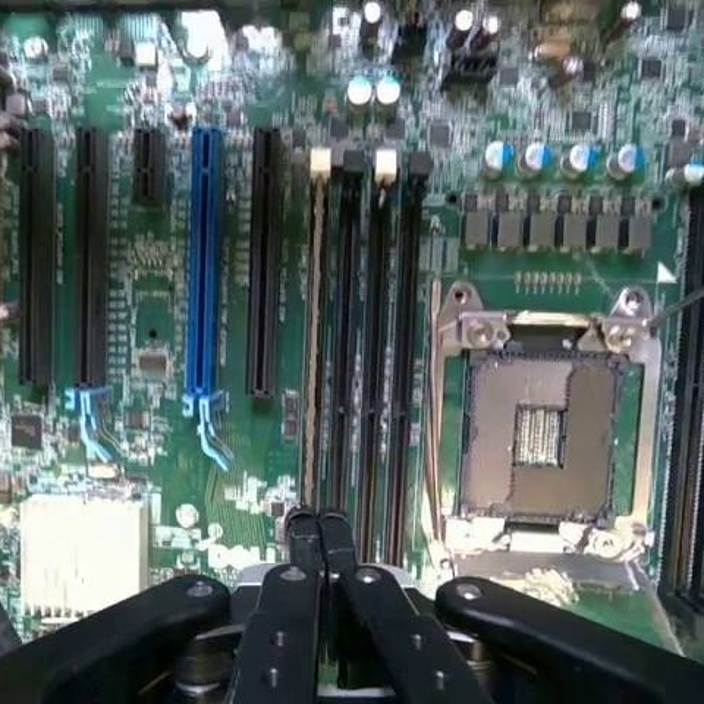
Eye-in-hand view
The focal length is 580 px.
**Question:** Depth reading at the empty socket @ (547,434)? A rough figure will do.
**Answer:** 20 centimeters.

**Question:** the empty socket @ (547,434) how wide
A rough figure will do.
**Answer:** 5 centimeters.

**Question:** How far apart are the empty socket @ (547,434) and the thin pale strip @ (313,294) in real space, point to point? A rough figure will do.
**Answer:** 9 centimeters.

